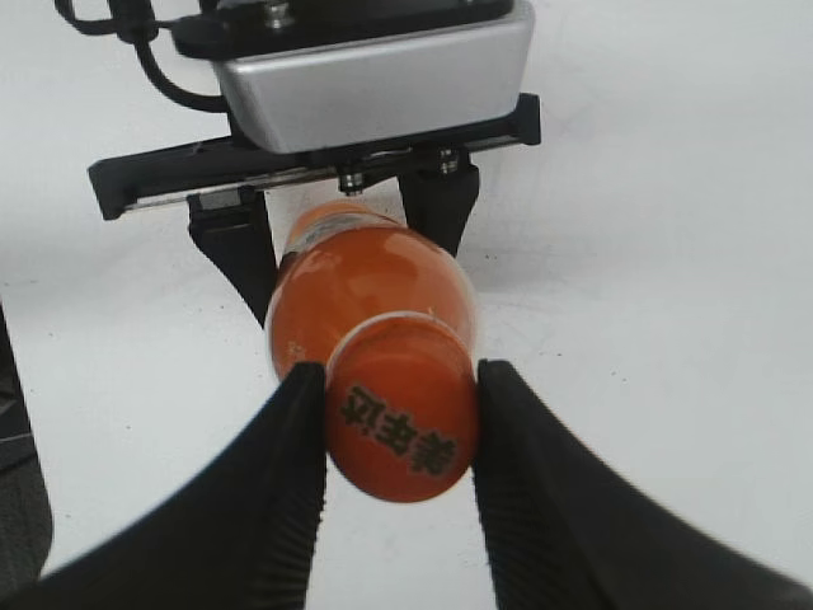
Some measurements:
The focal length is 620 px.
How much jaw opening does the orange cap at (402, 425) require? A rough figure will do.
27 millimeters
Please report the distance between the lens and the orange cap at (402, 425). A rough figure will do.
107 millimeters
